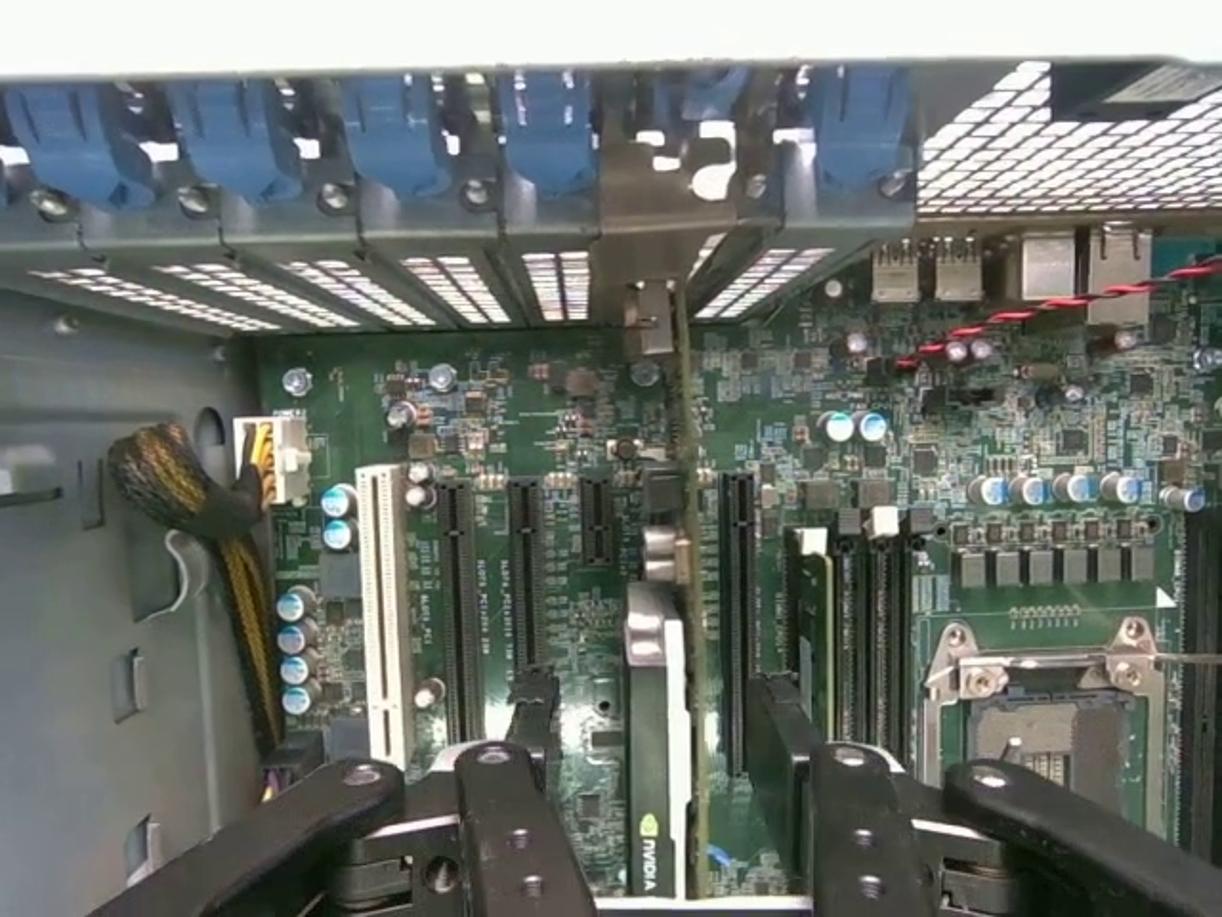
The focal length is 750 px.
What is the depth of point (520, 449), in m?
0.219
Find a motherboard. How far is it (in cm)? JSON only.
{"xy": [940, 539], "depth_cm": 22.5}
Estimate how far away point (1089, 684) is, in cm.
22.7
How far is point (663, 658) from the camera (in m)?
0.156
